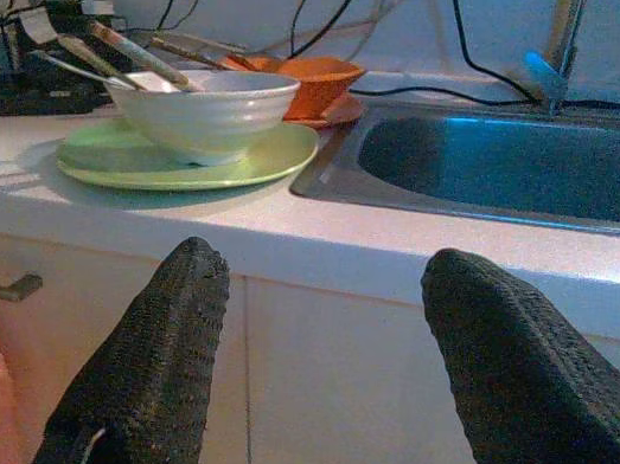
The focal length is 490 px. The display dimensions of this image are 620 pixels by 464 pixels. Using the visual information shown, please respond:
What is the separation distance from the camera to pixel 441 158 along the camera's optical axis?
68.4 centimetres

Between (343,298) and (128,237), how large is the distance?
0.157 meters

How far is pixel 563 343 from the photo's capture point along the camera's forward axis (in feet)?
0.224

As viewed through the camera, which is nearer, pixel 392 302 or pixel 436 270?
pixel 436 270

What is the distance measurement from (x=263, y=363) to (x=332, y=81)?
0.319 m

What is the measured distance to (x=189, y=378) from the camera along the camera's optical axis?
2.84 inches

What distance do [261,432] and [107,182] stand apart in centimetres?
24.1

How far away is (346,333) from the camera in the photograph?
1.096 feet

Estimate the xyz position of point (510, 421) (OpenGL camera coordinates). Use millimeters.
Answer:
(29, -27, -70)

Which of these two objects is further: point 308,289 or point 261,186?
point 261,186

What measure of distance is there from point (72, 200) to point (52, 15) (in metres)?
0.546

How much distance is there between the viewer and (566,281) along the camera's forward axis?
10.80 inches

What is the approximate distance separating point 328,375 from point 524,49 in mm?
575

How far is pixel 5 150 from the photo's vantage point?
0.454 meters

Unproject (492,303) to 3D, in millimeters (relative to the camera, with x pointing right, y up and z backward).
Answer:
(29, -12, -78)

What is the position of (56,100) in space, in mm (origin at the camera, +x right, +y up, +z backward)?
(-329, 171, -603)

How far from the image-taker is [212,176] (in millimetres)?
380

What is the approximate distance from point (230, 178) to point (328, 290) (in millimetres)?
124

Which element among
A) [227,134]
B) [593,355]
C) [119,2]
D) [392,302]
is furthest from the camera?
[119,2]

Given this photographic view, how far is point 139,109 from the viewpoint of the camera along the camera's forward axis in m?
0.354

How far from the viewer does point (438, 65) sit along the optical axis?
73.5cm

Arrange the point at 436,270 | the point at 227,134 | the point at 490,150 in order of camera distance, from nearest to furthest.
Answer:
the point at 436,270 < the point at 227,134 < the point at 490,150
